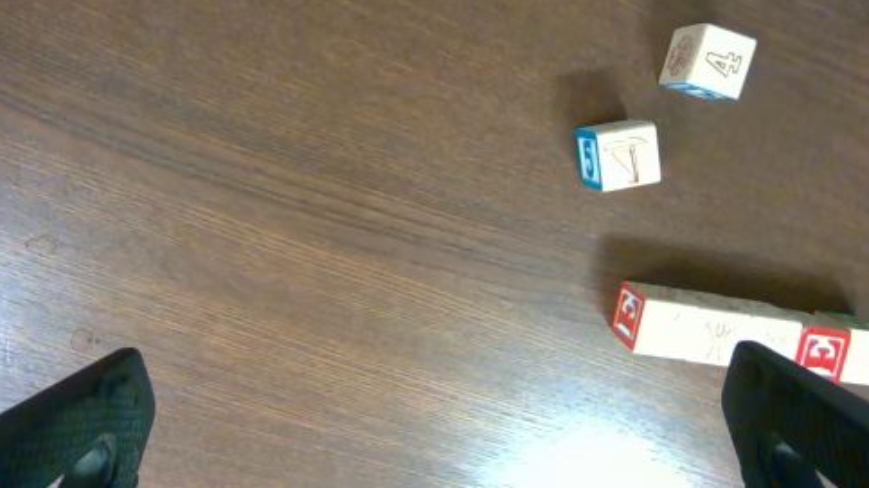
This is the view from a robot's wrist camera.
How wide do my fingers need to spread to hold the pale block at (618,153)? Measure in millimetres. Use a full sentence.
A gripper closing on the pale block at (618,153) needs an opening of about 37 millimetres.
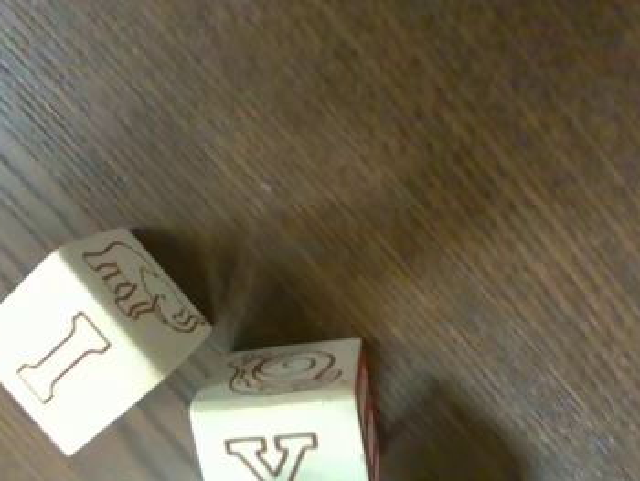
How wide do my fingers need to spread to hold the snail block at (90,333)? Measure in millimetres. Use a full sentence.
A gripper closing on the snail block at (90,333) needs an opening of about 39 millimetres.
